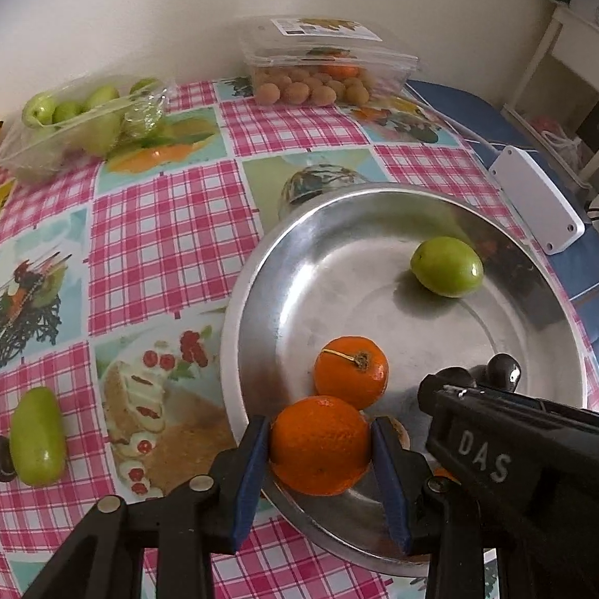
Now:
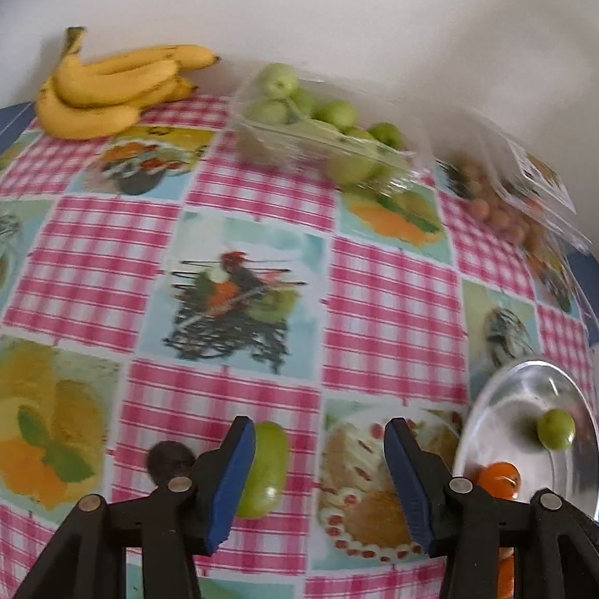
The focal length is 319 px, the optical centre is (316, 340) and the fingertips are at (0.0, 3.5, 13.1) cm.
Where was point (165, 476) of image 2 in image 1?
out of view
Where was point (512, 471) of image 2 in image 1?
[359, 345]
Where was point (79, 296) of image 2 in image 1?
out of view
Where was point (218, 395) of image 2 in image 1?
[22, 384]
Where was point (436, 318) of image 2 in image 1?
[210, 213]
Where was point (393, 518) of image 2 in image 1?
[204, 456]
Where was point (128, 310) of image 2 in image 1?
out of view
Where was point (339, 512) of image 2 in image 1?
[137, 464]
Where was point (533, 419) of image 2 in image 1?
[407, 267]
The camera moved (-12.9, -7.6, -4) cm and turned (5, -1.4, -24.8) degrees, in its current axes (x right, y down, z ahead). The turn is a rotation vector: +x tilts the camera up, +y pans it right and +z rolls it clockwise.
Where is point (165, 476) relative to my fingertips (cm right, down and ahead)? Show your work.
In image 1: out of view, so can't triangulate
Depth ≈ 14.3 cm
Right of the camera ≈ -8.0 cm
Down from the camera ≈ 7.2 cm
Offset = (right, down, depth) - fingertips = (-8.0, 7.2, 14.3) - (0.0, 3.5, 13.1) = (-8.0, 3.7, 1.2) cm
Between the fingers? no
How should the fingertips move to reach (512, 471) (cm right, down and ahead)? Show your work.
In image 1: (359, 345)
Lens distortion: too large to triangulate
Depth ≈ 19.2 cm
Right of the camera ≈ 14.8 cm
Down from the camera ≈ 9.9 cm
Offset = (right, down, depth) - fingertips = (14.8, 9.9, 19.2) - (0.0, 3.5, 13.1) = (14.8, 6.4, 6.1) cm
Between the fingers? no
